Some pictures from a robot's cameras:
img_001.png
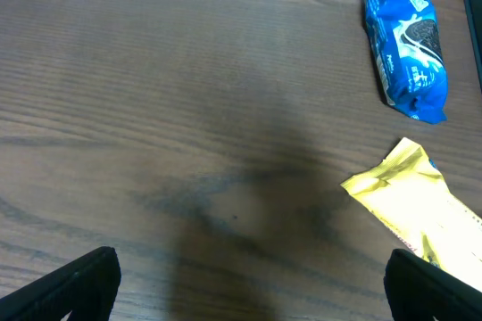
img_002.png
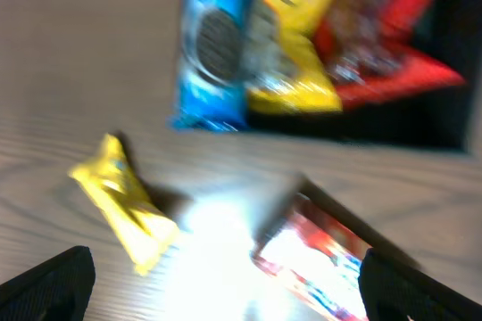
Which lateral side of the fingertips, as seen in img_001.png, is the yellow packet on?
right
